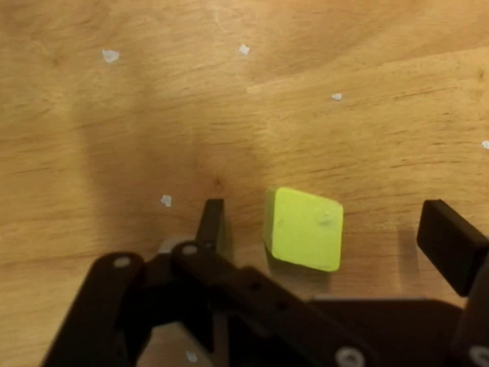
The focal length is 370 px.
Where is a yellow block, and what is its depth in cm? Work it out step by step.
Location: (303, 223)
Opposite edges: (300, 265), (306, 193)
Span in pixels = √((306 - 300)² + (265 - 193)²) = 72 px
Real span ≈ 3.3 cm
Depth = focal length · real span / span in pixels = 370 · 3.3 / 72 = 17.0 cm
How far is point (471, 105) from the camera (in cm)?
19.9
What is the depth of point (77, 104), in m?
0.187
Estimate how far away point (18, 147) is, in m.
0.185
